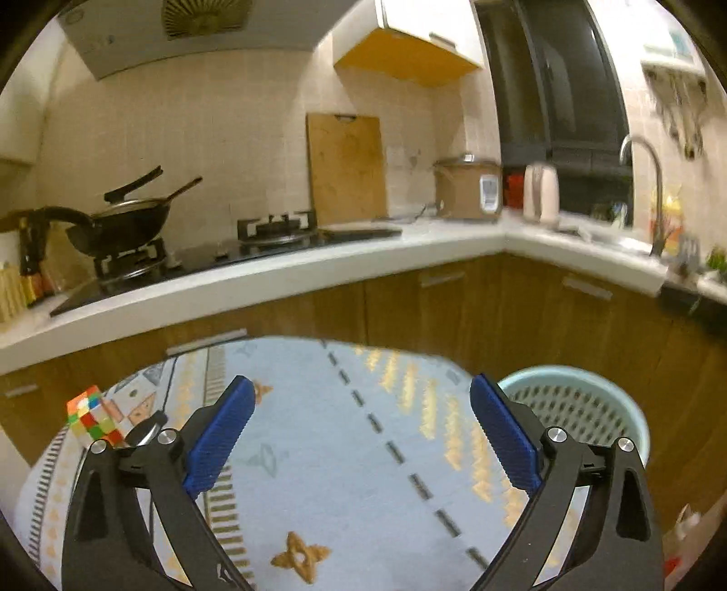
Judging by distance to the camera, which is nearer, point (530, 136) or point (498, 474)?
point (498, 474)

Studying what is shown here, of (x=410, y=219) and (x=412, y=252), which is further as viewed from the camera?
(x=410, y=219)

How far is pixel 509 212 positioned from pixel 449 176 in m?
0.50

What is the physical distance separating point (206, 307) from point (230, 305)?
37 mm

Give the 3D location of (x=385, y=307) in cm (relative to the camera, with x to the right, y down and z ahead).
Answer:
(4.6, 1.2, 56.7)

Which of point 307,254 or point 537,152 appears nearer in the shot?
point 307,254

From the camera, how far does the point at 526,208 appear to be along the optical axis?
920 mm

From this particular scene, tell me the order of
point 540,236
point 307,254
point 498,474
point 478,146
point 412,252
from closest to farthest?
point 498,474 → point 307,254 → point 412,252 → point 540,236 → point 478,146

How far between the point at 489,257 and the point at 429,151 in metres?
0.76

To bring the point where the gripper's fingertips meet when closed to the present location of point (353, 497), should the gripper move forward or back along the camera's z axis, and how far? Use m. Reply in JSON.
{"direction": "forward", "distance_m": 0.046}

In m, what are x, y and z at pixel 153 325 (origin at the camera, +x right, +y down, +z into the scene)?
(-0.319, 0.037, 0.337)

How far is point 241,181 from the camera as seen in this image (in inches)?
33.13

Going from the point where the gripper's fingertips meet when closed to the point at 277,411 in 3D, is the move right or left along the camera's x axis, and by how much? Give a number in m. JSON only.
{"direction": "left", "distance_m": 0.091}

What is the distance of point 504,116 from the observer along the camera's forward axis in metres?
1.11

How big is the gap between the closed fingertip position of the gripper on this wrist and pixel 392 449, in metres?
0.13

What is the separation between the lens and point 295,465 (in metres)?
0.21

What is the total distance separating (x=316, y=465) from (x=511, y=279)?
0.71 meters

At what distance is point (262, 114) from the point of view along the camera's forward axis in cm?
79.2

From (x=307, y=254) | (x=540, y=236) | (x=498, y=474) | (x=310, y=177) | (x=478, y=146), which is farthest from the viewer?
(x=478, y=146)

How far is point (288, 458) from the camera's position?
21.3 cm

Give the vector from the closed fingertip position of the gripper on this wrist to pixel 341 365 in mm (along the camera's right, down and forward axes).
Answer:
(-27, 43, 206)

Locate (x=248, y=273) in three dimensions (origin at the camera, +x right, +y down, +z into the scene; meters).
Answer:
(-0.173, -0.042, 0.398)

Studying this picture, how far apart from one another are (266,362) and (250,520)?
0.22 m

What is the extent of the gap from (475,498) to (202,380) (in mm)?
339

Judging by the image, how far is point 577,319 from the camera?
54.9 cm

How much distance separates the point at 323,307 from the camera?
1.624ft

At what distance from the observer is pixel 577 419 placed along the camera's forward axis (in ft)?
1.14
